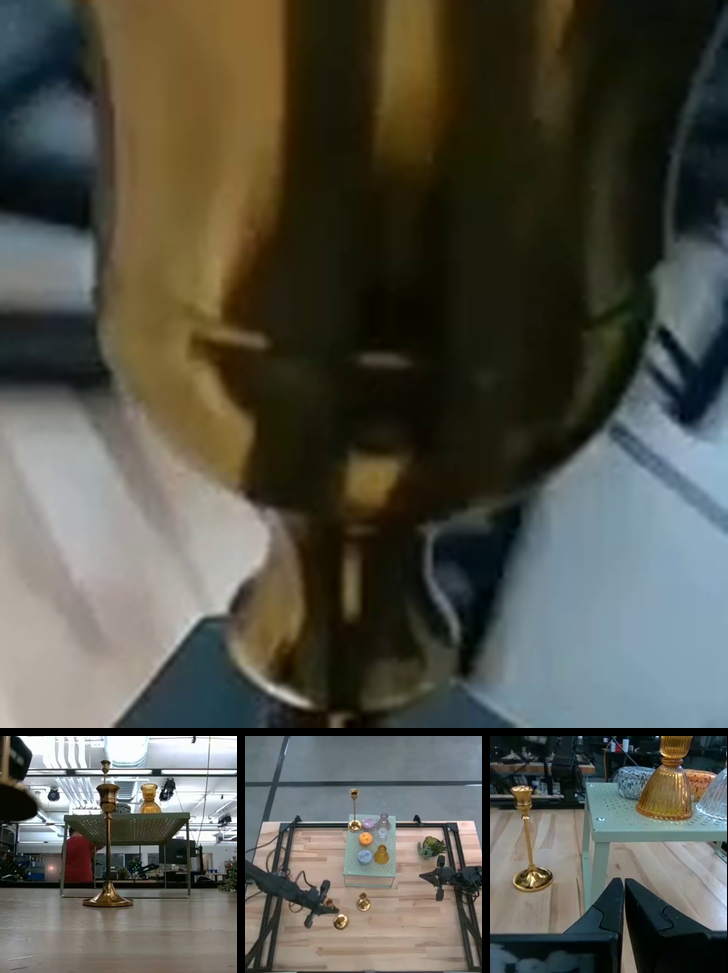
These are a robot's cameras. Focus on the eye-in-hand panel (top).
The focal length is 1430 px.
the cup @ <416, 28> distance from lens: 6.5 cm
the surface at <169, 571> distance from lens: 55.9 cm
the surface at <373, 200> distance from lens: 6.9 cm
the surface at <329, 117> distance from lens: 6.7 cm
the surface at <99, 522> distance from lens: 58.1 cm
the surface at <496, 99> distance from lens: 6.7 cm
